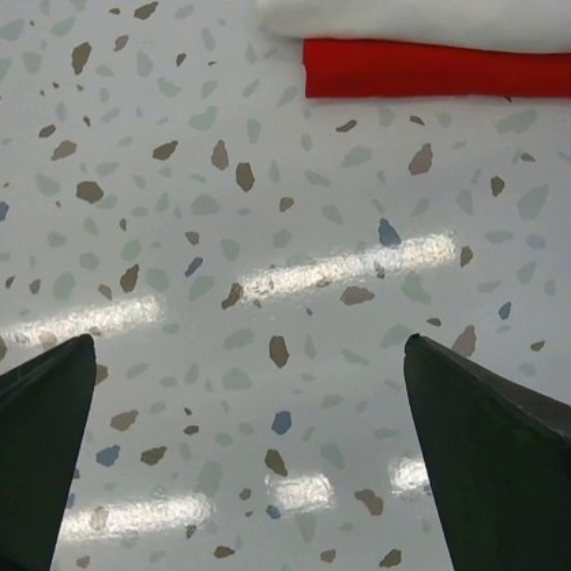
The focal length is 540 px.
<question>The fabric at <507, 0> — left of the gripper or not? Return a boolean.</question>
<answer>false</answer>
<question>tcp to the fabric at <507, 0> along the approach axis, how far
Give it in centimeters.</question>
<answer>around 22.2 cm</answer>
